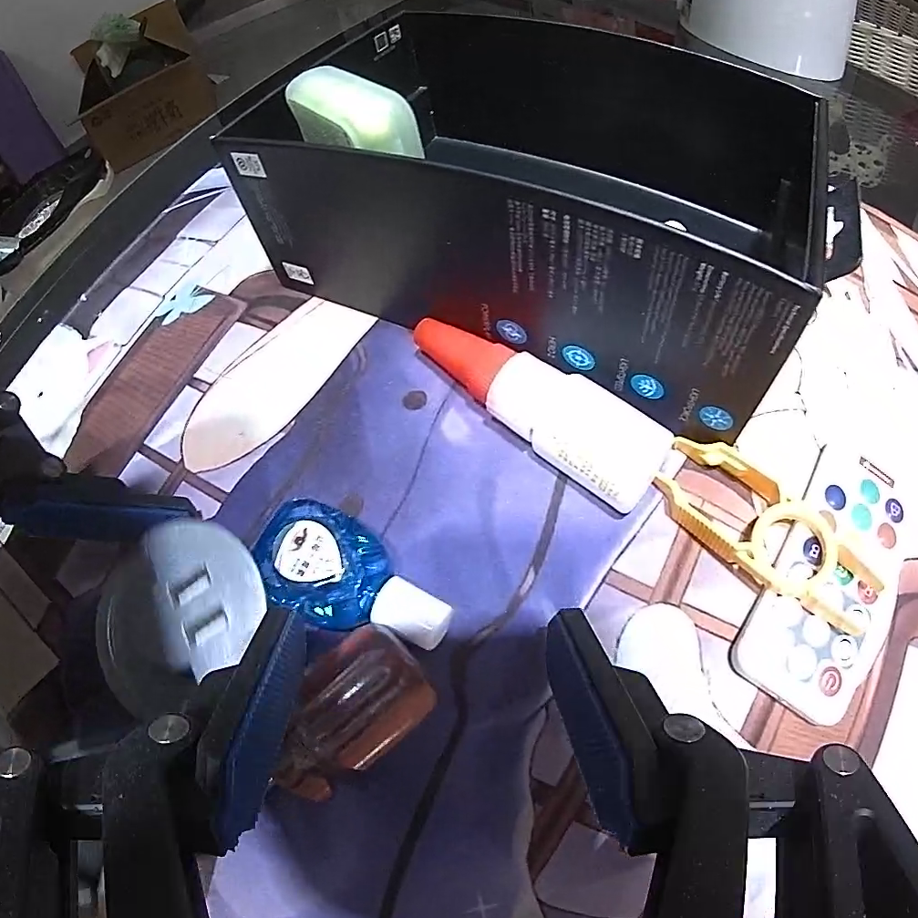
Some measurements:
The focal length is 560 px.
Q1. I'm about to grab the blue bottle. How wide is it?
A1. 0.028 m

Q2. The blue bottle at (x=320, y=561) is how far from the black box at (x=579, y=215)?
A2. 0.103 m

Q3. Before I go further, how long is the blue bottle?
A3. 0.056 m

